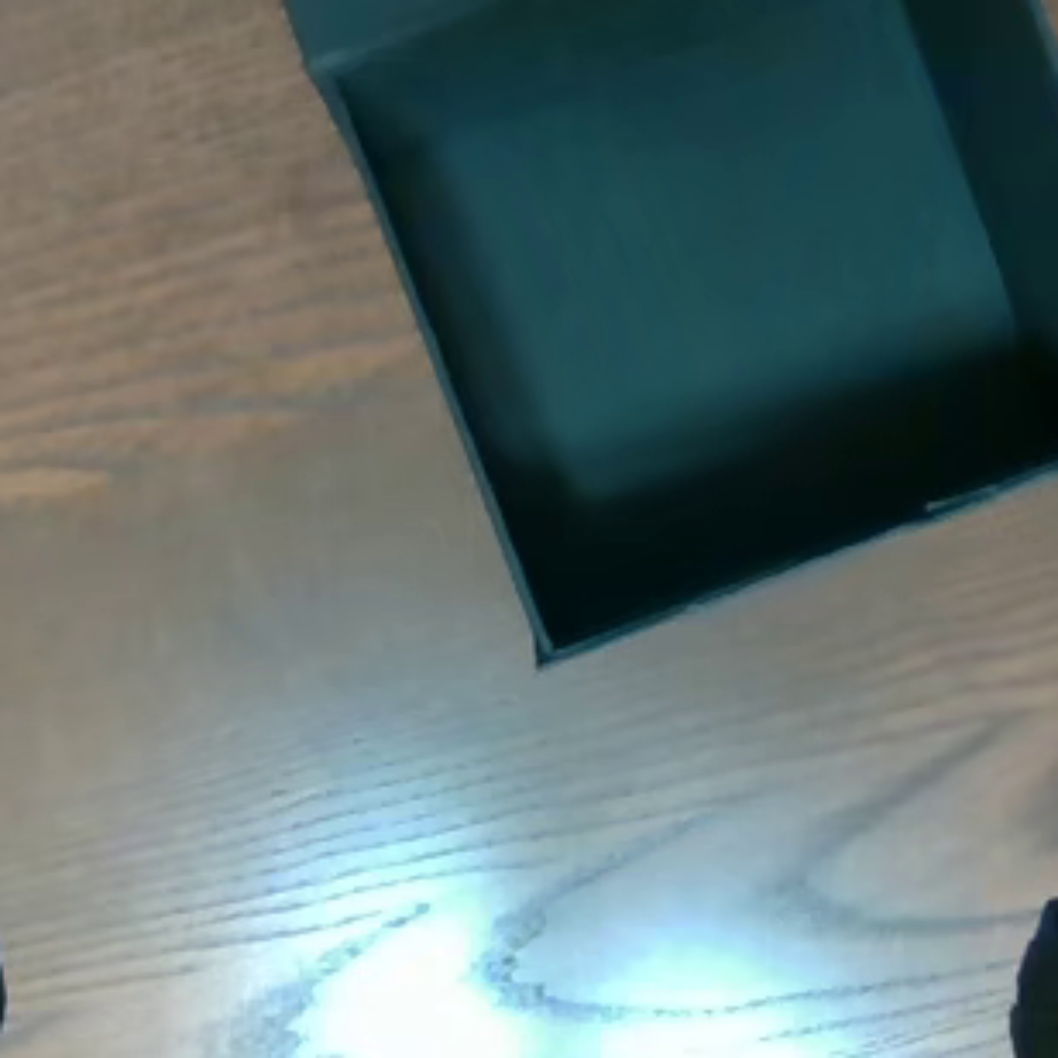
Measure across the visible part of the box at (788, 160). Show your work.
Actual size ≈ 21.1 cm
Opposite edges: (412, 299), (1057, 62)
Apparent size = sqrt((1057 - 412)^2 + (299 - 62)^2) = 687 px
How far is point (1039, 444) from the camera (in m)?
0.392
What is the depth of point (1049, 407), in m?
0.387
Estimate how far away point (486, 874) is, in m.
0.405
